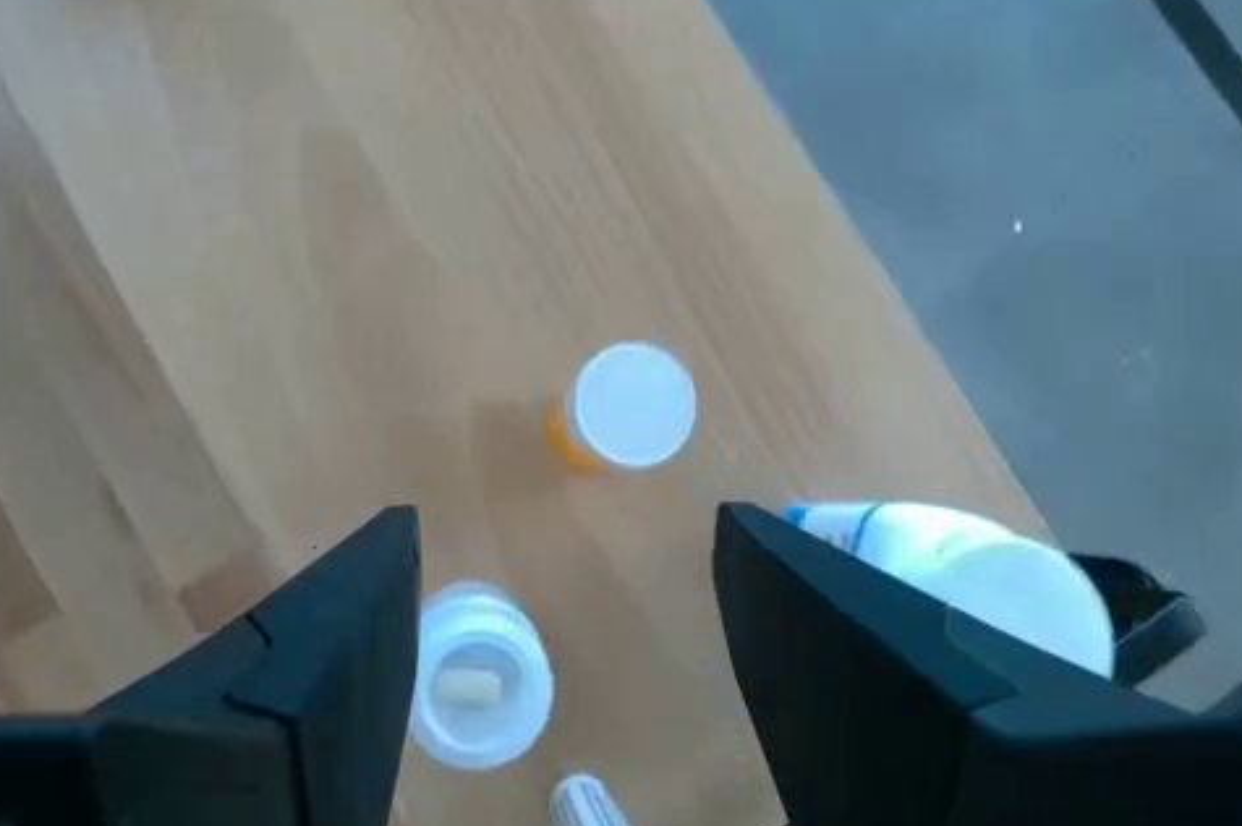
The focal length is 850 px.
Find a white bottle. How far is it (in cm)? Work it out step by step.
Pixel: (987, 571)
Edge pixels: (841, 502), (1111, 628)
Size in pixels = √((1111 − 841)² + (628 − 502)²) = 298 px
Physical size ≈ 5.9 cm
Depth = focal length × physical size / size in pixels = 850 × 5.9 / 298 = 16.8 cm
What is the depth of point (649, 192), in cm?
25.3
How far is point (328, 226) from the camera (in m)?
0.243
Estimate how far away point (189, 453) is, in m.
0.375
